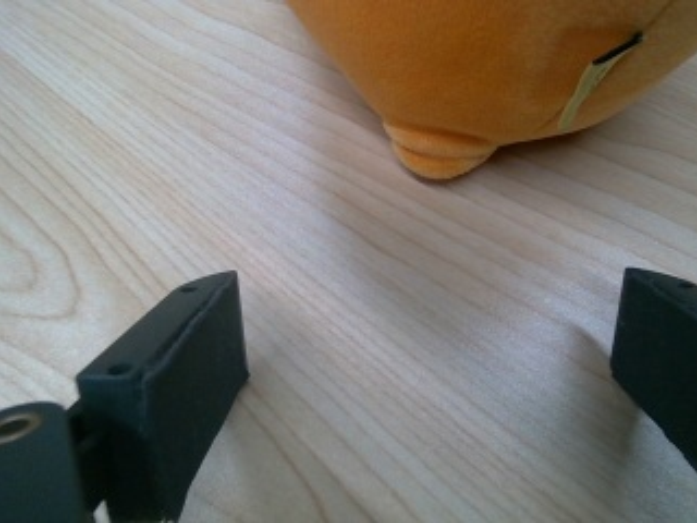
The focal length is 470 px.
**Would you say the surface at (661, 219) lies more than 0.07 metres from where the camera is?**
Yes.

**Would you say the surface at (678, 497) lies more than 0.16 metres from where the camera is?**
No.

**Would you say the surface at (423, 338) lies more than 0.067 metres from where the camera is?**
Yes.

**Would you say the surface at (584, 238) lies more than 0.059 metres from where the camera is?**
Yes.

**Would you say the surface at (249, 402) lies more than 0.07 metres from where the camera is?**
Yes.

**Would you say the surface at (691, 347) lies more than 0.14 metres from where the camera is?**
No.

